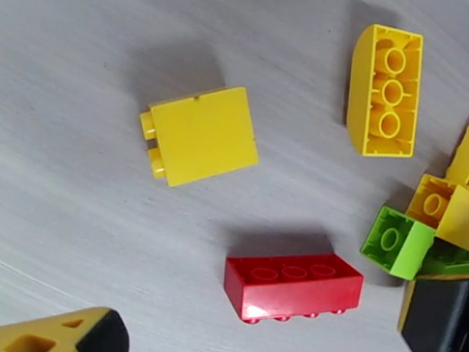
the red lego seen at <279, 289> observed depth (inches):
7.0
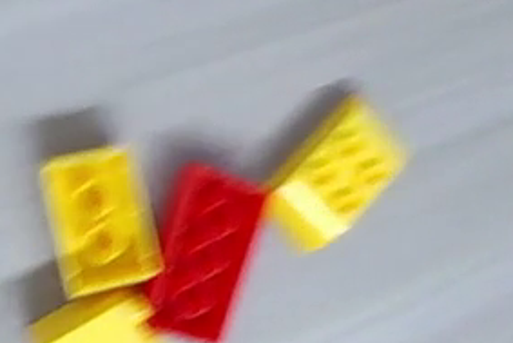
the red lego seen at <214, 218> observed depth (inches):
10.9
